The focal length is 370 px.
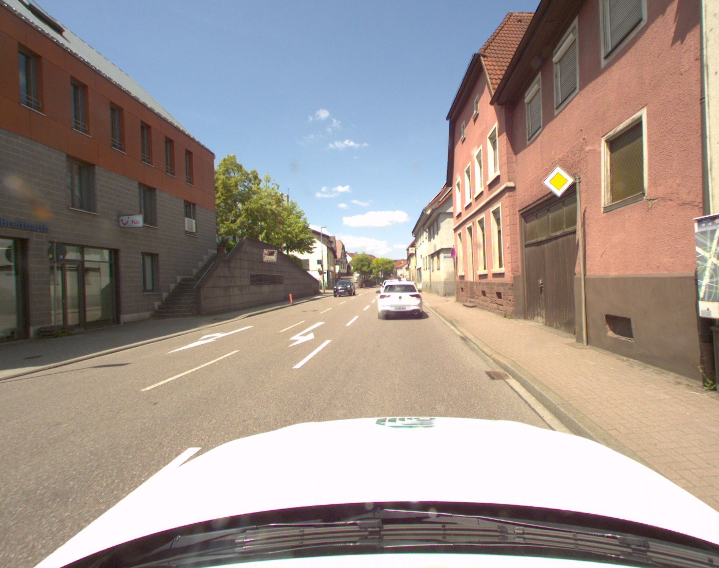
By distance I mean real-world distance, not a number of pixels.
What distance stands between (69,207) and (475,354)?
1458 centimetres

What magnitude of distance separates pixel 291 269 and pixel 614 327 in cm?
2887

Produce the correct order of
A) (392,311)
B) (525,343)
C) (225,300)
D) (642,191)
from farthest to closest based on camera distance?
(225,300) → (392,311) → (525,343) → (642,191)

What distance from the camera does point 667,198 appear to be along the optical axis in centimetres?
433

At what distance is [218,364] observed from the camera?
7.30 m

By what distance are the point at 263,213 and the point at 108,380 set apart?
24.5m

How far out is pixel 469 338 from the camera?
8.86 m

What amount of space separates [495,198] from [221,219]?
22492mm

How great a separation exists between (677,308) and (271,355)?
6858 millimetres

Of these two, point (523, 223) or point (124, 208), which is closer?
point (523, 223)

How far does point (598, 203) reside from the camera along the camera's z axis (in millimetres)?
5991

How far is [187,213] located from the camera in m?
21.6

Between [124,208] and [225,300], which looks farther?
[225,300]

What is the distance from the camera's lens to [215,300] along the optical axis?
19.2 metres

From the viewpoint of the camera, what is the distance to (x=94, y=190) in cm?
1480

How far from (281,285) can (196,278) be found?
9.07m

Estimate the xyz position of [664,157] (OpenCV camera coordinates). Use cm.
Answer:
(404, -164, 439)

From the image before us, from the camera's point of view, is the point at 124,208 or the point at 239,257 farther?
the point at 239,257

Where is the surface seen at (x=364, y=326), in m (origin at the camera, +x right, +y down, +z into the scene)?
(0.25, 1.37, 12.27)

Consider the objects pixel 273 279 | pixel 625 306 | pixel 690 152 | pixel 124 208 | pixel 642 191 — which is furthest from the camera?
pixel 273 279

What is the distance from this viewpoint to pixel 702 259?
132 inches

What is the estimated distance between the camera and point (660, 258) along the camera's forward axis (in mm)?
4458

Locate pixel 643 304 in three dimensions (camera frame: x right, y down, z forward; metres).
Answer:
(4.00, 0.29, 4.75)
